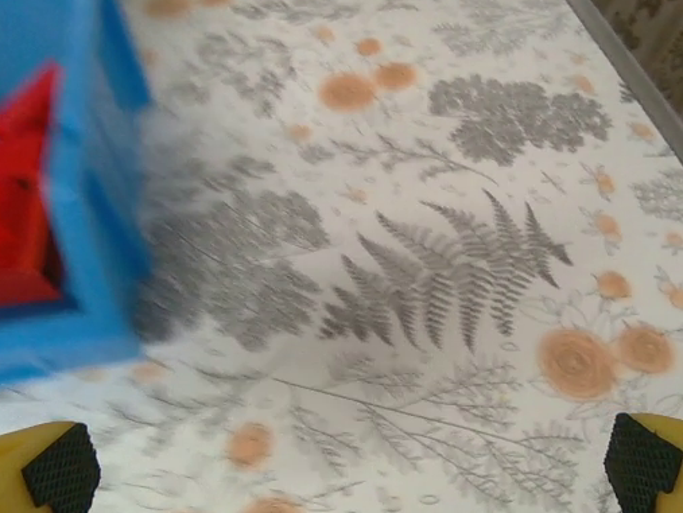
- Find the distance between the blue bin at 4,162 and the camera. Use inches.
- The depth is 11.7 inches.
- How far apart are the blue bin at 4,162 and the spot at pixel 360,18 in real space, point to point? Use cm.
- Approximately 28.4 centimetres.
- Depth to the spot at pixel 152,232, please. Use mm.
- 319 millimetres from the camera.
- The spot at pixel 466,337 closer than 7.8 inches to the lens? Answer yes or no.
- no
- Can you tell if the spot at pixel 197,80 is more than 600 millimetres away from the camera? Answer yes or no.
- no
